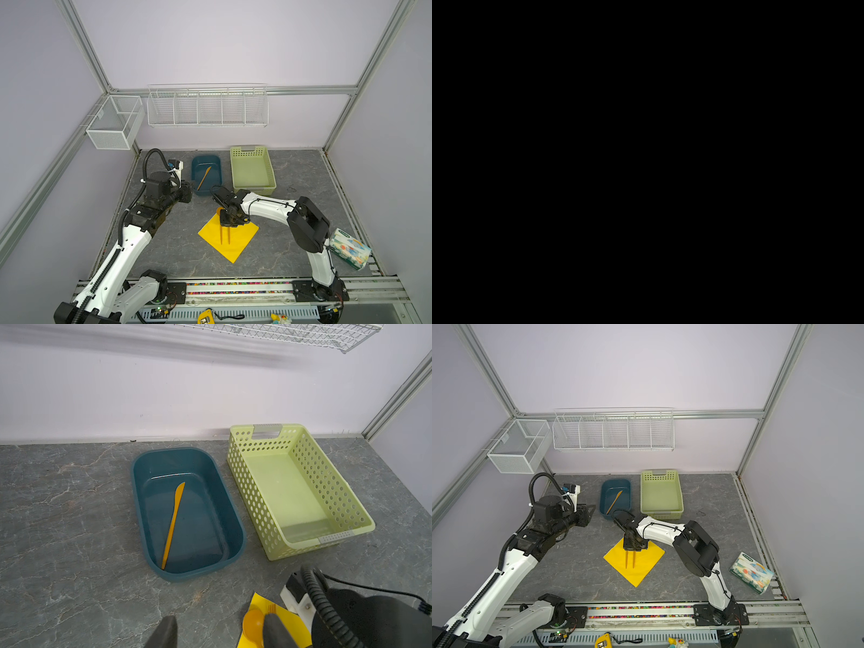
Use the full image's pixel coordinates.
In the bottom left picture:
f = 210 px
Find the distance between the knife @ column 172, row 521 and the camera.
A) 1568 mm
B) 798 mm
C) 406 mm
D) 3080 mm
C)
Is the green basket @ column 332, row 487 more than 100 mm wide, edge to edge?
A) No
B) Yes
B)
